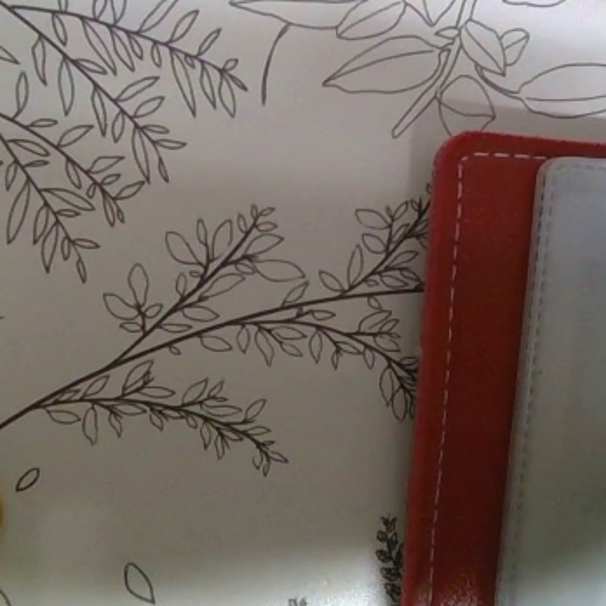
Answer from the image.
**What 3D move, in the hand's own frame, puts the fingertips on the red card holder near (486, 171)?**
right 0.9 in / up 1.5 in / forward 0.7 in

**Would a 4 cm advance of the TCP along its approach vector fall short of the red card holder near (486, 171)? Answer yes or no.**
no

